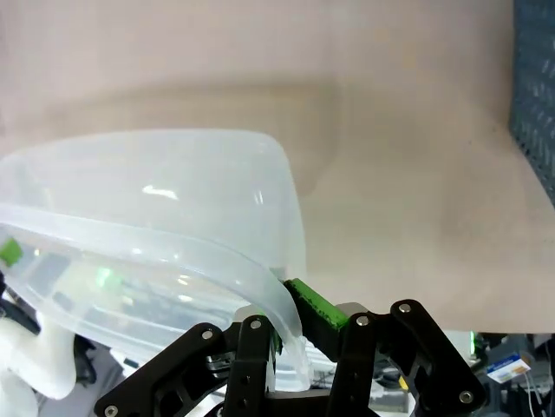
Q: From the camera's point of view, is the surface at 434,165 or the surface at 457,237 farther away?
A: the surface at 457,237
Q: So which is further, the surface at 533,118 or the surface at 116,16?
A: the surface at 116,16
Q: Which is at a greater distance from the camera, the surface at 251,129 or the surface at 423,79?
A: the surface at 251,129
Q: Can you estimate how far the surface at 533,118 is from the surface at 280,126? Report lengths in inches.
A: 8.1 inches
Q: How far does the camera sit from the surface at 280,126? Report lengths in inches.
A: 10.4 inches
